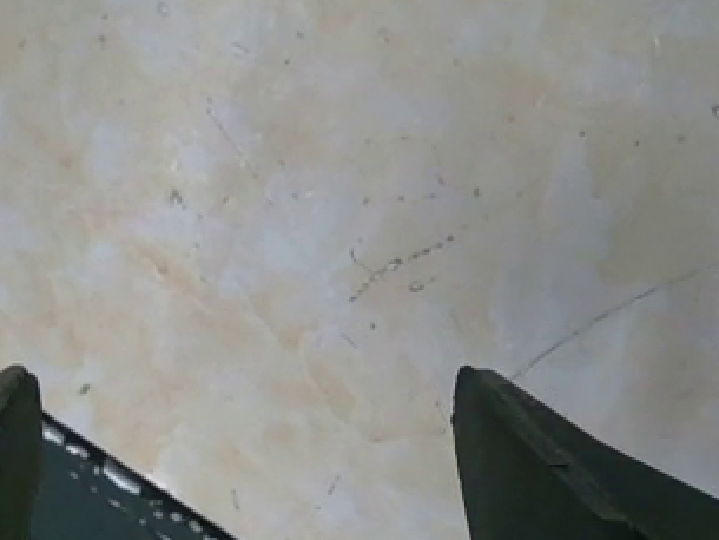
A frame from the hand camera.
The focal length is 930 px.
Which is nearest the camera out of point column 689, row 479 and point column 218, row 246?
point column 689, row 479

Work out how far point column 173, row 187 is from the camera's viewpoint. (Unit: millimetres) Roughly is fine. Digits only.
255

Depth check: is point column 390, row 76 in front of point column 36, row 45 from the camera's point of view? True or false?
true

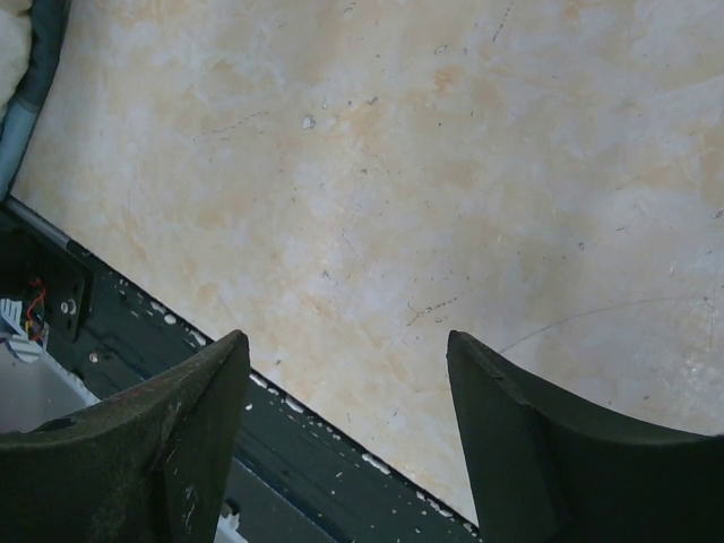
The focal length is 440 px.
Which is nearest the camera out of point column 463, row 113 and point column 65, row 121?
point column 463, row 113

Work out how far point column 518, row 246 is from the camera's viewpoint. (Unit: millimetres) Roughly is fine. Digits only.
211

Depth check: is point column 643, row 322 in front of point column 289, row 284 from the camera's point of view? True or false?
true

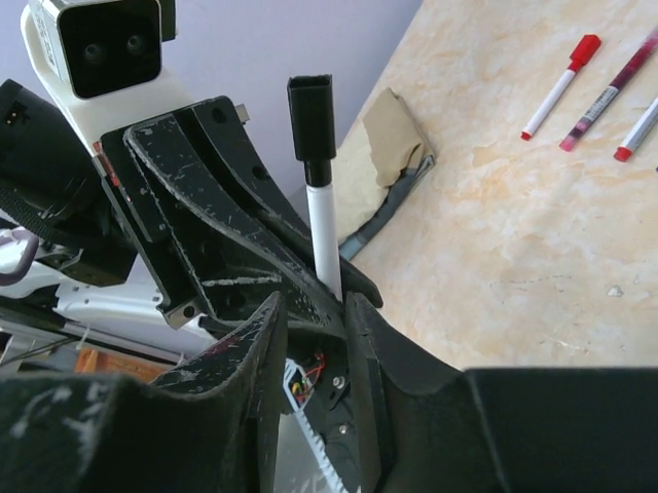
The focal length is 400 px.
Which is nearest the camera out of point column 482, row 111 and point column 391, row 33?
point column 482, row 111

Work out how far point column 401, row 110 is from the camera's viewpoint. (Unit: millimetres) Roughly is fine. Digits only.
547

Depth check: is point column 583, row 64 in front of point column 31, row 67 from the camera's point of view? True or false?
true

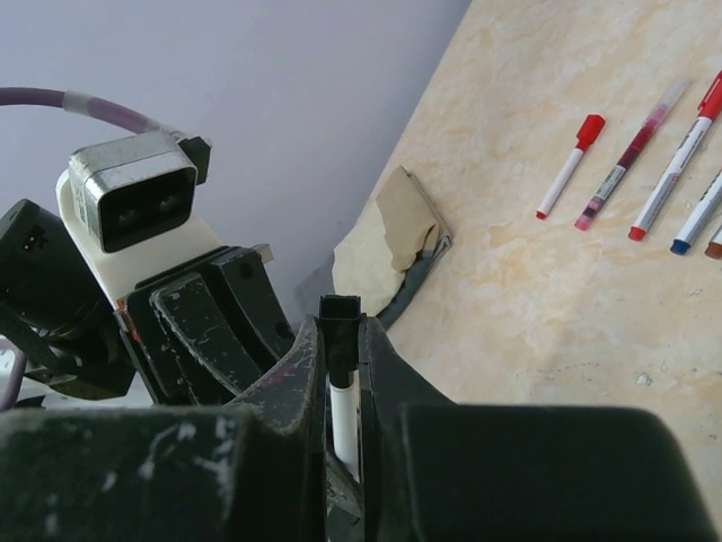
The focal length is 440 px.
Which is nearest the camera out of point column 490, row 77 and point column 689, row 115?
point column 689, row 115

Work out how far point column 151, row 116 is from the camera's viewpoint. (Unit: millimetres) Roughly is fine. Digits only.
640

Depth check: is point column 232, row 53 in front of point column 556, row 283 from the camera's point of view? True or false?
false

